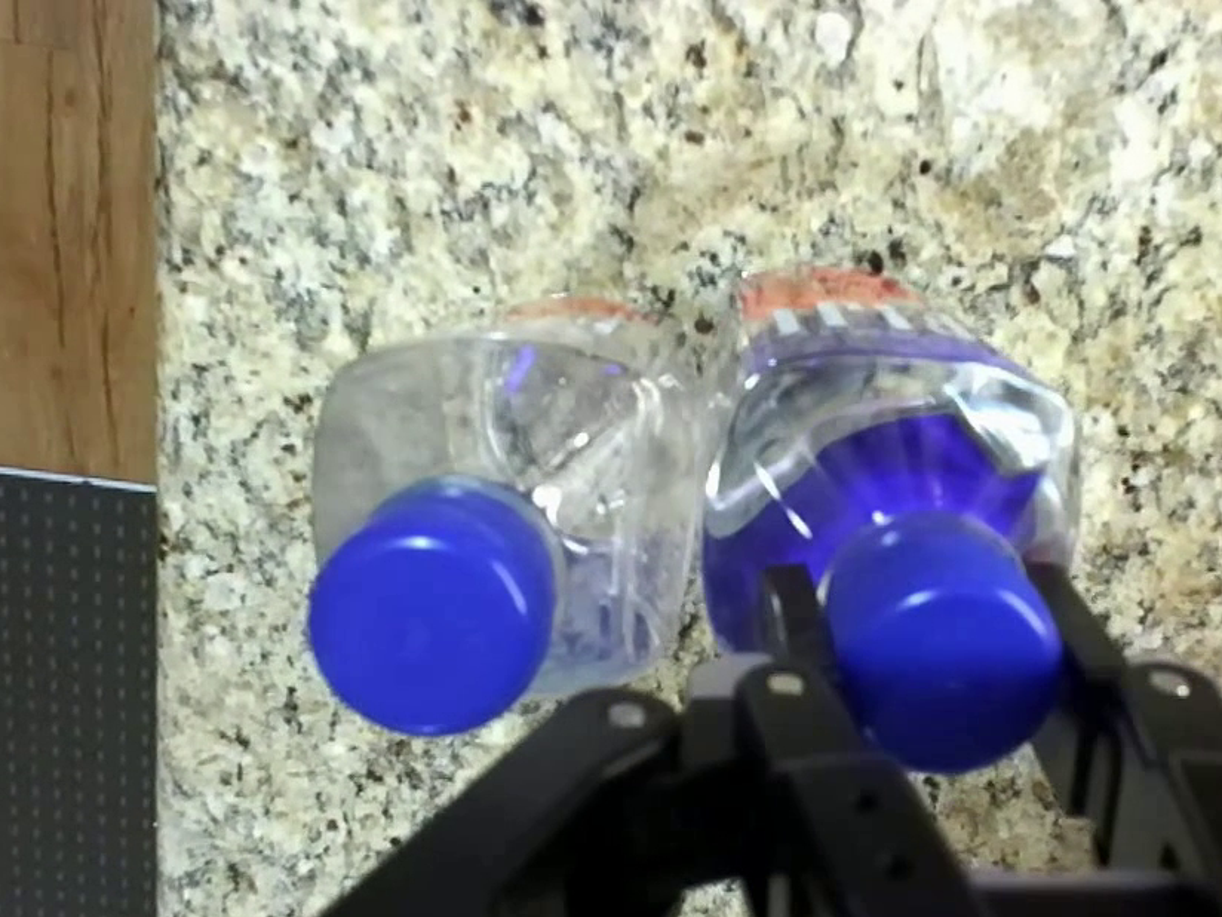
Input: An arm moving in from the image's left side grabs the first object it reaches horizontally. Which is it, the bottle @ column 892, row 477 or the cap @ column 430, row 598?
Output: The cap.
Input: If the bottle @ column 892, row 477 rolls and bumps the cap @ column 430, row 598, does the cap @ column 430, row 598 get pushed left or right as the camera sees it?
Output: Left.
